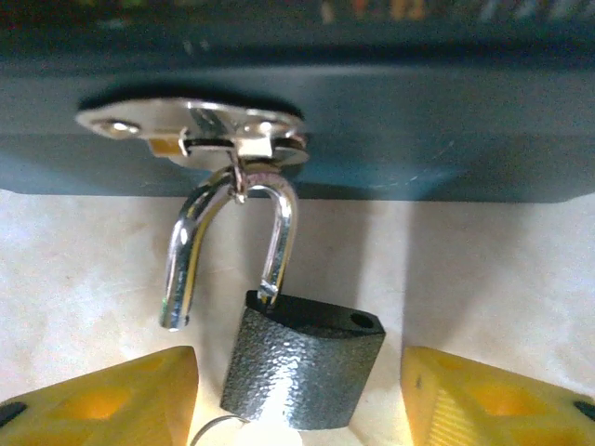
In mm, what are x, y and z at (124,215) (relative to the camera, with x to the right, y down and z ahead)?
(-50, -3, 104)

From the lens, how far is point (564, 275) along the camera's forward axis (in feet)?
0.310

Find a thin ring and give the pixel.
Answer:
[210,426]

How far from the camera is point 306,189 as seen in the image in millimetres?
89

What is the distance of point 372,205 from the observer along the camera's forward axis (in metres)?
0.100

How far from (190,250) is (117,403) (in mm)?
35

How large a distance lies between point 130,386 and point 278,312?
32mm

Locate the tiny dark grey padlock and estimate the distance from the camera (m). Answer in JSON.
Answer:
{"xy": [302, 362], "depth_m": 0.076}

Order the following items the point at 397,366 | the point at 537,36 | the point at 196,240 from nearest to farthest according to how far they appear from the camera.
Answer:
the point at 537,36, the point at 196,240, the point at 397,366

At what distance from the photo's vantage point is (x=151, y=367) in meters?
0.079

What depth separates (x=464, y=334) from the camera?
9.5 centimetres

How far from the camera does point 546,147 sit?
0.199ft

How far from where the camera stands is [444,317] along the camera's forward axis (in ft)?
0.314

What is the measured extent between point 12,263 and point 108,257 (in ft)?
0.096

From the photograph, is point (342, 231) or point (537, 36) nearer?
point (537, 36)

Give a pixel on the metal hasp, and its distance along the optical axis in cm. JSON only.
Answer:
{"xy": [195, 125], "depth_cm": 5.0}

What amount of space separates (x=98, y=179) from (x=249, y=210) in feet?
0.126

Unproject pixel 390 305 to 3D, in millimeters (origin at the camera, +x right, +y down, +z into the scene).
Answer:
(25, 21, 97)

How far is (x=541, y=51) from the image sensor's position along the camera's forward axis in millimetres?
36

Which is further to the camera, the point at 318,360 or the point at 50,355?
the point at 50,355
